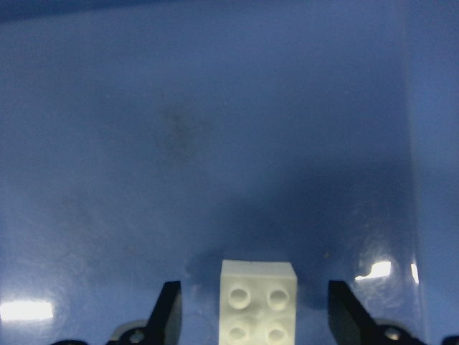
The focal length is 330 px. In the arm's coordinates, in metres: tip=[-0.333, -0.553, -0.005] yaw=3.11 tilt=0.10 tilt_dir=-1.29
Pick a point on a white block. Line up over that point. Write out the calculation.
White block: at (257, 290)
Going straight down, the gripper lands at: (257, 293)
Offset right in the picture: about 0.000 m
Offset up in the picture: about 0.008 m
Picture right, in the arm's axes = (cos(yaw), sin(yaw)) = (cos(3.11), sin(3.11)) = (-1.000, 0.032)
Picture up, in the arm's axes = (-sin(yaw), cos(yaw)) = (-0.032, -1.000)
Move = offset right * picture right + offset up * picture up = 0.000 * (-1.000, 0.032) + 0.008 * (-0.032, -1.000) = (0.000, -0.008) m
Target = tip + move = (-0.333, -0.553) + (0.000, -0.008) = (-0.333, -0.561) m
Length of the move = sqrt(0.000^2 + (-0.008)^2) = 0.008 m
Lined up before moving (within 0.02 m)? 0.008 < 0.02, so yes
